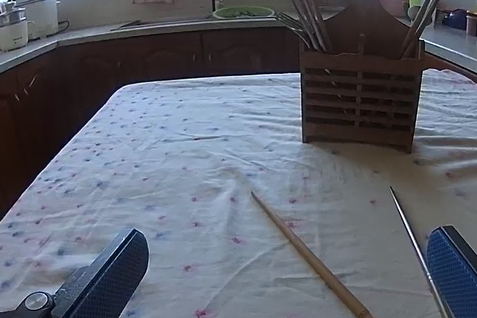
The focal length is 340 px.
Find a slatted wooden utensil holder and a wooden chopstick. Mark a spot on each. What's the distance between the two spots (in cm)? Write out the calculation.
Slatted wooden utensil holder: at (360, 96), depth: about 39.4 cm
Wooden chopstick: at (342, 291), depth: about 21.0 cm
Difference in the image plane: about 15.7 cm
Depth difference = 39.4 - 21.0 = 18.4 cm
Straight-line distance = sqrt(difference in the image plane^2 + depth difference^2) = sqrt(15.7^2 + 18.4^2) = 24.2 cm
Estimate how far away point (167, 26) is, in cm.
133.8
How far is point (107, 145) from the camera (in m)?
0.421
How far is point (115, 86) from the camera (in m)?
1.414
